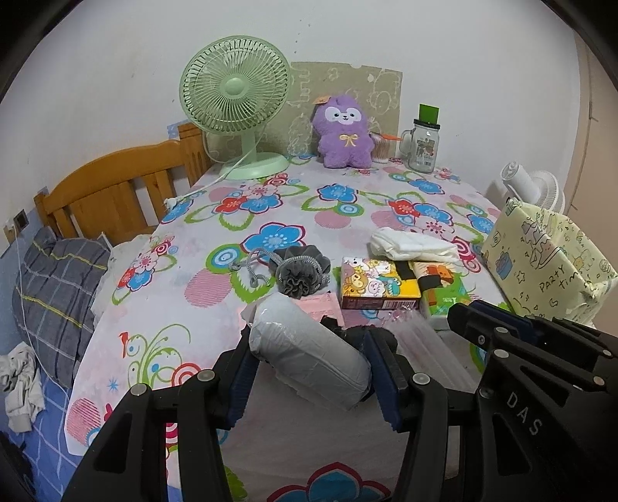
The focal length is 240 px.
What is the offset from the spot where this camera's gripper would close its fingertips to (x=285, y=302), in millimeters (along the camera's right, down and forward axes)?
(-11, -20, -25)

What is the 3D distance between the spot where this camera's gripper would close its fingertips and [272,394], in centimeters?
7.1

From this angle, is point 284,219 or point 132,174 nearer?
point 284,219

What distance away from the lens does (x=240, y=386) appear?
79 mm

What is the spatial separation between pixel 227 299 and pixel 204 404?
0.18m

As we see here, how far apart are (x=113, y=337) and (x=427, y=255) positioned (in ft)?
1.14

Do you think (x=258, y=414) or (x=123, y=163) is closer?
(x=258, y=414)

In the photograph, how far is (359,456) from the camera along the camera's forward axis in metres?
0.12

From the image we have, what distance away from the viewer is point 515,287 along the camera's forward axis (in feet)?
0.66

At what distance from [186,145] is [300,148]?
1.071 feet

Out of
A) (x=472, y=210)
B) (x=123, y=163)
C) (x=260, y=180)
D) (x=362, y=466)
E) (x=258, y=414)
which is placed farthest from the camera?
(x=123, y=163)

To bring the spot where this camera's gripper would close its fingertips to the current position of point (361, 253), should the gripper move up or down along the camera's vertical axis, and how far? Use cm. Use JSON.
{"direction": "up", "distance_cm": 5.5}

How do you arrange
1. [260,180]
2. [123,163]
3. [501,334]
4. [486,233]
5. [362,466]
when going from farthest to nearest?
[123,163]
[260,180]
[486,233]
[362,466]
[501,334]

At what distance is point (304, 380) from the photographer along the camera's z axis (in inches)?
3.80

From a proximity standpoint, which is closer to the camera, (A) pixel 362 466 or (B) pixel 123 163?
(A) pixel 362 466

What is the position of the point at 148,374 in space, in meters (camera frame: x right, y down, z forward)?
(-0.146, 0.093, 0.160)

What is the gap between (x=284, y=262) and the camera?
22.0 cm

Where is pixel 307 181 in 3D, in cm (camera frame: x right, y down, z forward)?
(-0.8, -18.0, 46.1)

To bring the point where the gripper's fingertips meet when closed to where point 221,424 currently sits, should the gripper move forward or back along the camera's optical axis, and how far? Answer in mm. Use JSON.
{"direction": "back", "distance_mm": 68}

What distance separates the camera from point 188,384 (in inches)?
2.70

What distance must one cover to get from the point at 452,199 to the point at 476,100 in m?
0.48

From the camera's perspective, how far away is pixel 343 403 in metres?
0.10

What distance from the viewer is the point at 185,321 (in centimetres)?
20.7

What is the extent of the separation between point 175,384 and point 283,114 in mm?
654

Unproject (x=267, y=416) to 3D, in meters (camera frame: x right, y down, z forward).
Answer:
(-0.032, 0.105, 0.145)

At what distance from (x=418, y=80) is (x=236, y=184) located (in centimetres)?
59.9

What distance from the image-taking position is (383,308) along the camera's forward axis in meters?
0.21
